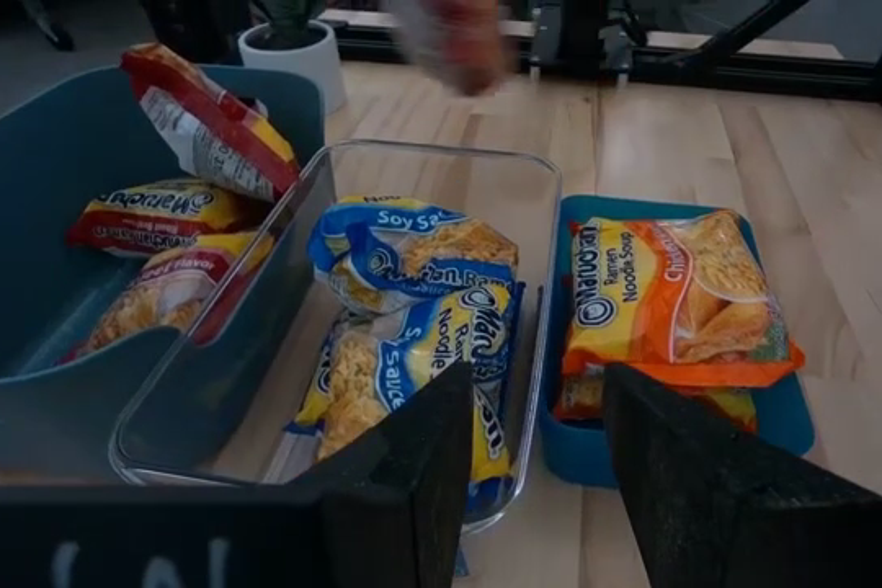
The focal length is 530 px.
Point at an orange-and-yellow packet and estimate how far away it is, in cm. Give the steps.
Location: (678, 312)
Opposite edges: (574, 298), (773, 298)
Size in the image = 773 - 574 = 199 px
Physical size ≈ 10.4 cm
Distance from the camera = focal length * physical size / size in the image = 530 * 10.4 / 199 = 27.7 cm
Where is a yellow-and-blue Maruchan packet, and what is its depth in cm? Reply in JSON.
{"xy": [391, 353], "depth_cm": 24.6}
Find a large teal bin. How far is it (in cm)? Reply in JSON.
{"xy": [72, 147], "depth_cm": 36.2}
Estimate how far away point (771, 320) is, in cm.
26.6
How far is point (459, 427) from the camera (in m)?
0.09
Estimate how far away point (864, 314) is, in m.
0.39
